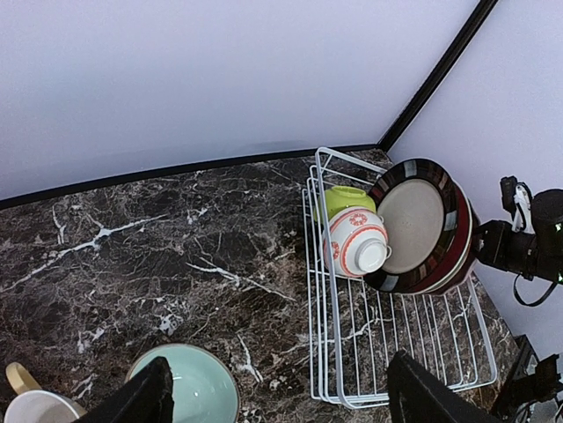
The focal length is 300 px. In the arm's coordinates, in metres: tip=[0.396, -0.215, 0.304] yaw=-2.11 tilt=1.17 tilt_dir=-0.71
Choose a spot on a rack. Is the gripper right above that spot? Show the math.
Rack: pixel (352, 352)
Spot straight below the gripper: (192, 408)
Error right in the image: about 0.234 m
Error up in the image: about 0.094 m
Image right, in the arm's axes = (cos(yaw), sin(yaw)) = (cos(-2.11), sin(-2.11)) = (-0.513, -0.858)
Image up, in the arm's axes = (-sin(yaw), cos(yaw)) = (0.858, -0.513)
Move = error right * image right + error up * image up = 0.234 * (-0.513, -0.858) + 0.094 * (0.858, -0.513) = (-0.039, -0.249) m
Goal = tip + move = (0.396, -0.215) + (-0.039, -0.249) = (0.357, -0.464) m
Length of the move = sqrt((-0.039)^2 + (-0.249)^2) = 0.252 m
Lined up (within 0.02 m)? 0.252 >= 0.02, so no
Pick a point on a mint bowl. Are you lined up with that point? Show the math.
Mint bowl: pixel (189, 388)
Spot straight below the gripper: (192, 408)
Error right in the image: about -0.006 m
Error up in the image: about 0.023 m
Image right, in the arm's axes = (cos(yaw), sin(yaw)) = (cos(-2.11), sin(-2.11)) = (-0.513, -0.858)
Image up, in the arm's axes = (-sin(yaw), cos(yaw)) = (0.858, -0.513)
Move = error right * image right + error up * image up = -0.006 * (-0.513, -0.858) + 0.023 * (0.858, -0.513) = (0.023, -0.007) m
Goal = tip + move = (0.396, -0.215) + (0.023, -0.007) = (0.419, -0.222) m
Length of the move = sqrt(0.023^2 + (-0.007)^2) = 0.024 m
Lined up (within 0.02 m)? 0.024 >= 0.02, so no
